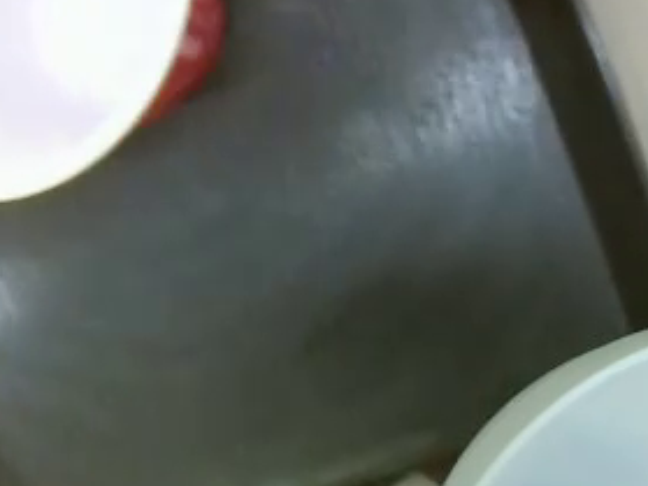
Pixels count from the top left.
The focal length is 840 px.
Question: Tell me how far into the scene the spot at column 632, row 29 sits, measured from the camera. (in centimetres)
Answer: Estimated at 26.3 centimetres.

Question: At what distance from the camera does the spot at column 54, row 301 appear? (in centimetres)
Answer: The camera is 29.6 centimetres from the spot at column 54, row 301.

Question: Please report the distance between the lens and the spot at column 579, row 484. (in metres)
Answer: The camera is 0.141 metres from the spot at column 579, row 484.

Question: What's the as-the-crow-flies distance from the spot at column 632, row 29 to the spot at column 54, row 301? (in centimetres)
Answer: approx 22.3 centimetres

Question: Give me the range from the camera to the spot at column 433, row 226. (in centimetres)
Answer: Estimated at 27.9 centimetres.

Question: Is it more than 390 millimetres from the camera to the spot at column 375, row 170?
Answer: No

